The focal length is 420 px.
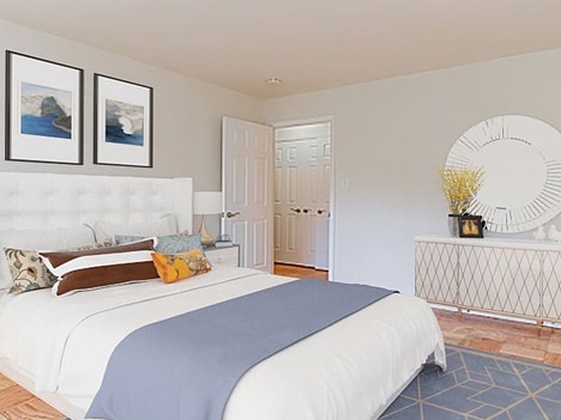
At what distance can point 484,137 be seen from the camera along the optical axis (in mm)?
4074

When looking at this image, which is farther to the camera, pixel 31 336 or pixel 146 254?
pixel 146 254

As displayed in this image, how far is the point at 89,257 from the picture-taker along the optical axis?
2.75 metres

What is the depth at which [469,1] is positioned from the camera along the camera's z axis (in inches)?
108

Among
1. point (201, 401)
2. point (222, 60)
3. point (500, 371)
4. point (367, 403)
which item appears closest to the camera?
point (201, 401)

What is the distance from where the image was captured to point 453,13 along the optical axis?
2939 millimetres

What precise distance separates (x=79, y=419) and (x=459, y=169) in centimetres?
378

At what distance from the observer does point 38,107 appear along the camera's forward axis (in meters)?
3.36

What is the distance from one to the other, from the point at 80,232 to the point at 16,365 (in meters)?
1.16

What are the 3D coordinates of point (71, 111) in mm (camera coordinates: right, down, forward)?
(-1763, -830, 3564)

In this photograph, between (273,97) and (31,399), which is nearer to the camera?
(31,399)

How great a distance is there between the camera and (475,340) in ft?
11.2

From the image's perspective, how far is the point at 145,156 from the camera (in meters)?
4.19

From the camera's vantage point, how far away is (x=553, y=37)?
3384mm

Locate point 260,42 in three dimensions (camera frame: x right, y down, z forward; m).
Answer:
(-0.16, -1.41, 3.52)

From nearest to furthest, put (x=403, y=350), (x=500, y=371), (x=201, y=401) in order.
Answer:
(x=201, y=401) → (x=403, y=350) → (x=500, y=371)

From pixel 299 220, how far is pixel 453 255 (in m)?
3.19

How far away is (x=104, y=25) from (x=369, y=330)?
9.57ft

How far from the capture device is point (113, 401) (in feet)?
5.76

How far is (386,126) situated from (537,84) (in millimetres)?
1474

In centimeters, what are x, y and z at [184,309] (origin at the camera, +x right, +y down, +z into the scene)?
(-52, 53, 228)

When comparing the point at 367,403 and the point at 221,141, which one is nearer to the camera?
the point at 367,403

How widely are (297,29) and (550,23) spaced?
74.3 inches
